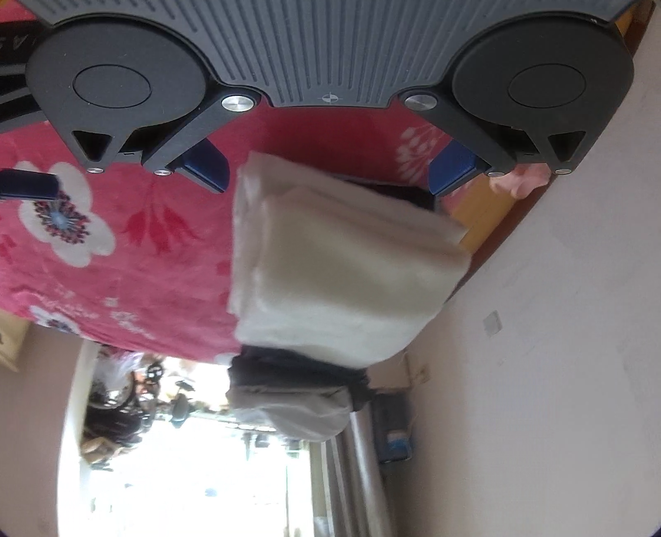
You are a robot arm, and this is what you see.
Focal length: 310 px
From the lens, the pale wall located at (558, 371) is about 754 mm away.
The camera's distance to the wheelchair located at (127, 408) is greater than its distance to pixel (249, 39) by 1611 mm.
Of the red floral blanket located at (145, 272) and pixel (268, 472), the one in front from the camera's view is the red floral blanket located at (145, 272).
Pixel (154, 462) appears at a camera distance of 2253 mm.
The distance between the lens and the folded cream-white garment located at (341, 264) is 284 mm.
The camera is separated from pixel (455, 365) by 1260 mm.
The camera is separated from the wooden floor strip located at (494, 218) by 1104 mm.
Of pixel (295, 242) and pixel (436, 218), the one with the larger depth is pixel (436, 218).
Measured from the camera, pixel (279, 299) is 292 mm away.
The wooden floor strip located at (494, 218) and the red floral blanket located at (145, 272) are 1182 mm apart.
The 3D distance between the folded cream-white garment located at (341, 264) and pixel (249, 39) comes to 245 mm.
